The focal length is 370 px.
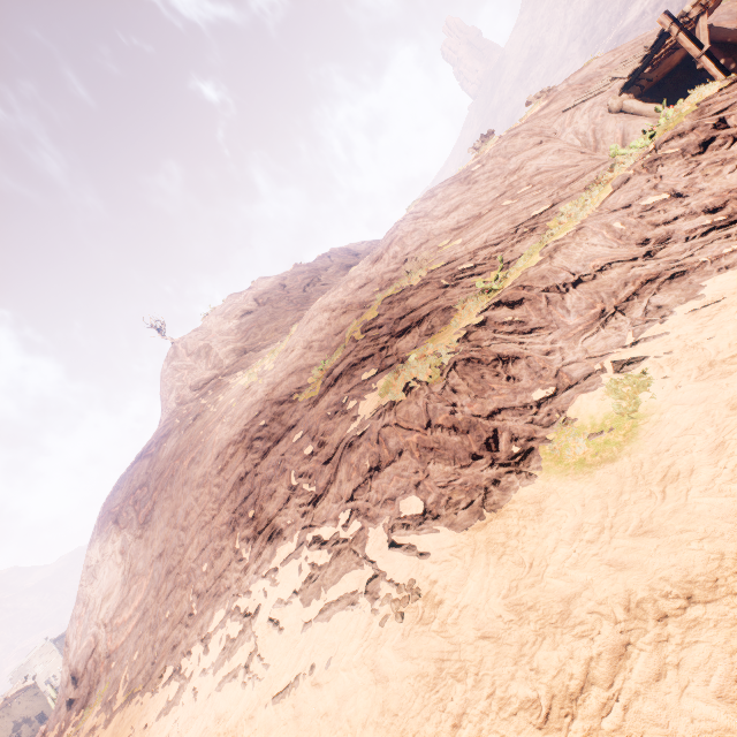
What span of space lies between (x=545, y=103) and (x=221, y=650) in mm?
23390

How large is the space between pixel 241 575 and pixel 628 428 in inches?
360

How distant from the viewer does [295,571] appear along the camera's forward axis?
6.95 metres

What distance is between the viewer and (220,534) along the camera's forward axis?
39.8ft

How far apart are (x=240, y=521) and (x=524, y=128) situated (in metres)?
19.0

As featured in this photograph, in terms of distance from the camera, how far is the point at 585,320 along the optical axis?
598cm

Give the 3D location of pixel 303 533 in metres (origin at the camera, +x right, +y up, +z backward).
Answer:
(-1.36, -3.45, -7.70)

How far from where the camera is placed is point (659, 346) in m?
4.72

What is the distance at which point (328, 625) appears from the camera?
523 centimetres

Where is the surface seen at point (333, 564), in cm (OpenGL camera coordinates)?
(-59, -328, -616)

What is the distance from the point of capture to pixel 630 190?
694 centimetres

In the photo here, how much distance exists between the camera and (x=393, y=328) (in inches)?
411

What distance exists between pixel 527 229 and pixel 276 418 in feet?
33.0

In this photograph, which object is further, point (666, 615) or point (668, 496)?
point (668, 496)

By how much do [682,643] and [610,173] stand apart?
8527 mm

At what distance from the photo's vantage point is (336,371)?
37.0 ft

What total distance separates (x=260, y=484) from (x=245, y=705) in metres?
6.24

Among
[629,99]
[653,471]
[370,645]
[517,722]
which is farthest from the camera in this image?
[629,99]

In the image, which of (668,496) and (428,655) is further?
(428,655)

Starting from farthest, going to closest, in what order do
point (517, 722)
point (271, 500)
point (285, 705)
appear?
point (271, 500) → point (285, 705) → point (517, 722)

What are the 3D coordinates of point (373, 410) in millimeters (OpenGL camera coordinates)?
(110, -889, -7797)

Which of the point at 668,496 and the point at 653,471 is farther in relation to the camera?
the point at 653,471

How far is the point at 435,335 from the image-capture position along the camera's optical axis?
8.91 m
